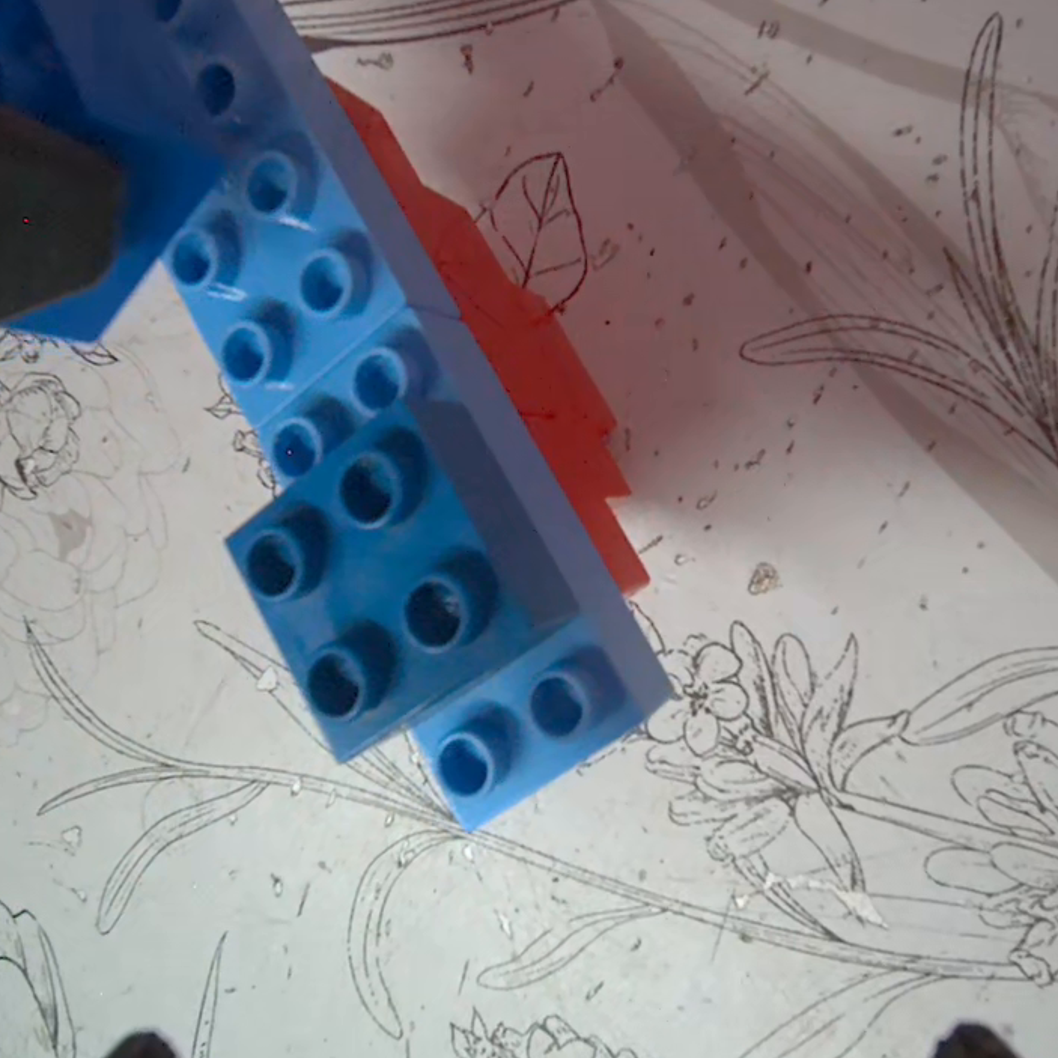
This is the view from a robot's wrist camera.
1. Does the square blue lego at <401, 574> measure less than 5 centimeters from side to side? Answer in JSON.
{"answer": true}
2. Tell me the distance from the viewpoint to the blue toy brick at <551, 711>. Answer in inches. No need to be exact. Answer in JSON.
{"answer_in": 5}
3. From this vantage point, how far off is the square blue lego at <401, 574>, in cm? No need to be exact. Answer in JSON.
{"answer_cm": 12}
